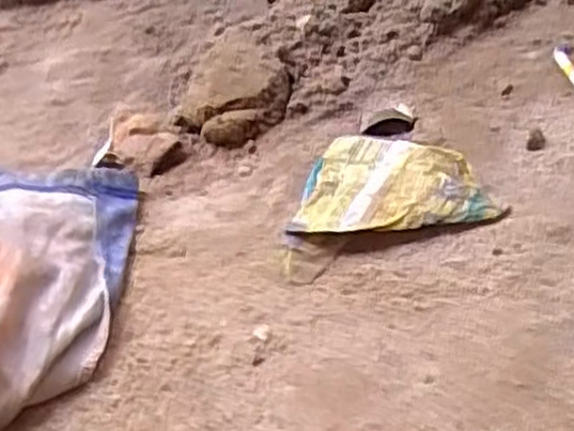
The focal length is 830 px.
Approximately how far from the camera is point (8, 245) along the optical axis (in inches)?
19.83

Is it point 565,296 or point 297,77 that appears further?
point 297,77

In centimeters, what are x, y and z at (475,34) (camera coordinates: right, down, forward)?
(14.8, -14.3, 63.7)

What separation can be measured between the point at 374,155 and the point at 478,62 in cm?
12.6

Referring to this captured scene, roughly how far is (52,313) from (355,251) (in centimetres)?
17.6

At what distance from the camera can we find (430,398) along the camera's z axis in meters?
0.424

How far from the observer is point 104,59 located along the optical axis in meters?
0.735

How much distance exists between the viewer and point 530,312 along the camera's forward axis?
1.479ft

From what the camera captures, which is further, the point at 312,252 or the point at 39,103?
the point at 39,103

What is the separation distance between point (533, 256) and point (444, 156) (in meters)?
0.100

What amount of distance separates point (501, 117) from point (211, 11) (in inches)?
11.87

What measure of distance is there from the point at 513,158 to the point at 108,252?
270mm

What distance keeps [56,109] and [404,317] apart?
40.6cm

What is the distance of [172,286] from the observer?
1.700 feet

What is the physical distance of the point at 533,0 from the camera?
25.17 inches

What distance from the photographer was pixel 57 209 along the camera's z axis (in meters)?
0.540

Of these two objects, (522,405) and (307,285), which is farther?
(307,285)

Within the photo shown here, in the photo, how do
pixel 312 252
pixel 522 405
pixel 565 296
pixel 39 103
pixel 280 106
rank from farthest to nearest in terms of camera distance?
1. pixel 39 103
2. pixel 280 106
3. pixel 312 252
4. pixel 565 296
5. pixel 522 405

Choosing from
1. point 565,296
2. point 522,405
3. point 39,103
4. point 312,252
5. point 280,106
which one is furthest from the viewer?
point 39,103

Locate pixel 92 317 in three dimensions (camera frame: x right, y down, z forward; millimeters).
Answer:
(-109, 58, 492)

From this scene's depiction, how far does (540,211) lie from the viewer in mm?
504

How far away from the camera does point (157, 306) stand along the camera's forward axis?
0.506 metres

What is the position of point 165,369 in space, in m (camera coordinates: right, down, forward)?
(-0.066, 0.085, 0.473)
